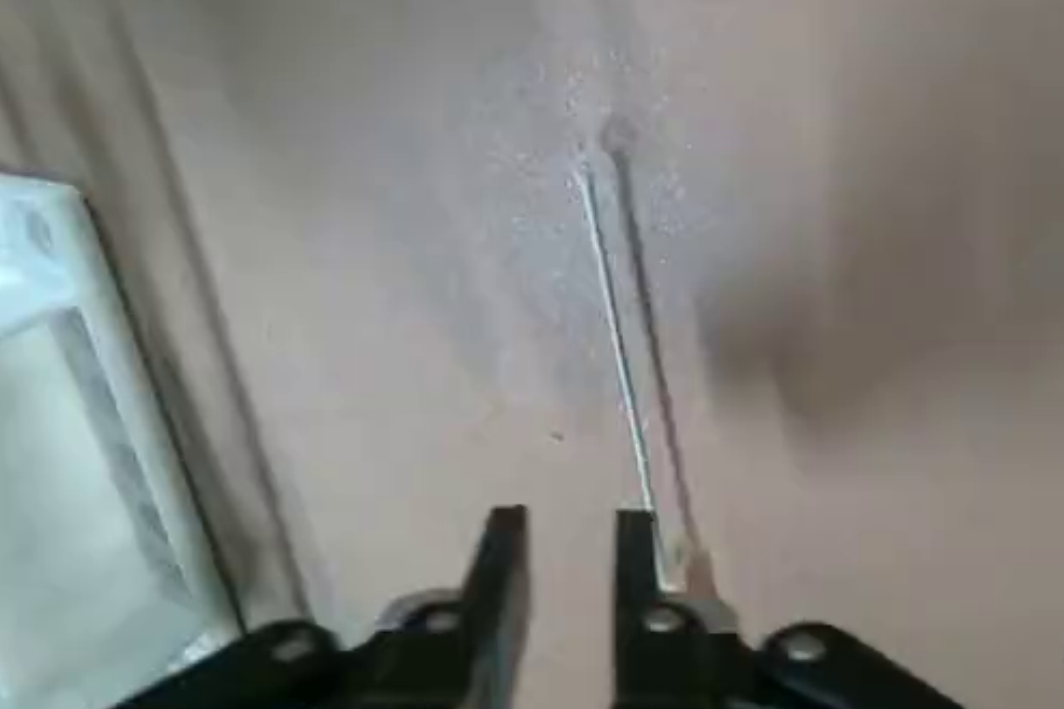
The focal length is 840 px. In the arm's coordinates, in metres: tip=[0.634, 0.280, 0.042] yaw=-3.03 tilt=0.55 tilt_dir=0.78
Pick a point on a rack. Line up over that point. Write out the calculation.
Rack: pixel (14, 429)
Going straight down, the gripper lands at: (654, 435)
Error right in the picture ≈ -0.223 m
Error up in the picture ≈ -0.053 m
Picture right, in the arm's axes = (cos(yaw), sin(yaw)) = (cos(-3.03), sin(-3.03)) = (-0.994, -0.111)
Picture up, in the arm's axes = (-sin(yaw), cos(yaw)) = (0.111, -0.994)
Move = error right × picture right + error up × picture up = -0.223 × (-0.994, -0.111) + (-0.053) × (0.111, -0.994) = (0.216, 0.077) m
Goal = tip + move = (0.634, 0.280) + (0.216, 0.077) = (0.850, 0.357) m
Length of the move = √(0.216² + 0.077²) = 0.229 m
Lined up already (within 0.02 m)? 0.229 ≥ 0.02, so no
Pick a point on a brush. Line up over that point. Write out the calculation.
Brush: pixel (623, 322)
Going straight down, the gripper lands at: (654, 435)
Error right in the picture ≈ -0.007 m
Error up in the picture ≈ 0.028 m
Picture right, in the arm's axes = (cos(yaw), sin(yaw)) = (cos(-3.03), sin(-3.03)) = (-0.994, -0.111)
Picture up, in the arm's axes = (-sin(yaw), cos(yaw)) = (0.111, -0.994)
Move = error right × picture right + error up × picture up = -0.007 × (-0.994, -0.111) + 0.028 × (0.111, -0.994) = (0.010, -0.027) m
Goal = tip + move = (0.634, 0.280) + (0.010, -0.027) = (0.644, 0.253) m
Length of the move = √(0.010² + (-0.027)²) = 0.029 m
Lined up already (within 0.02 m)? 0.029 ≥ 0.02, so no
